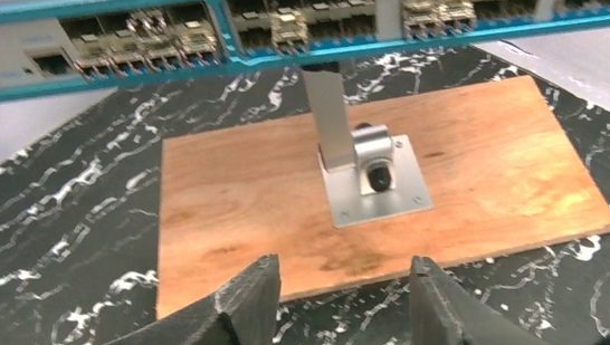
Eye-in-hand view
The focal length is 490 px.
What depth would a depth sensor at the camera report for point (370, 202)? around 47.8cm
Work out how far point (580, 227) is from the camera's viewpoint. around 42.9cm
Say whether point (247, 251) sits closer to the lens than point (288, 83) does. yes
Of the two, point (91, 136) and point (609, 193), which is closest to the camera? point (609, 193)
Give me the range from the camera to point (186, 32). around 20.8cm
How far does point (186, 32) sit from point (247, 251)? around 29.2cm
